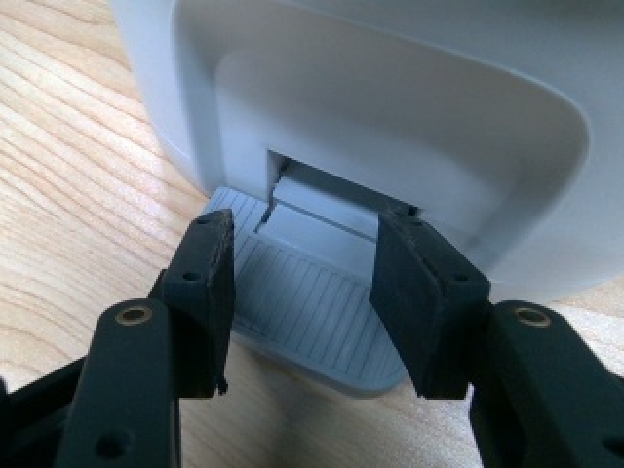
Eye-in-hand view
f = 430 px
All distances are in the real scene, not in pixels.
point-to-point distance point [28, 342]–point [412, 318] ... 0.099 meters.
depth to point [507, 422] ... 0.065 meters.
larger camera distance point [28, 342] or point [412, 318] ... Point [28, 342].
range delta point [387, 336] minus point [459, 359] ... 0.029 meters.
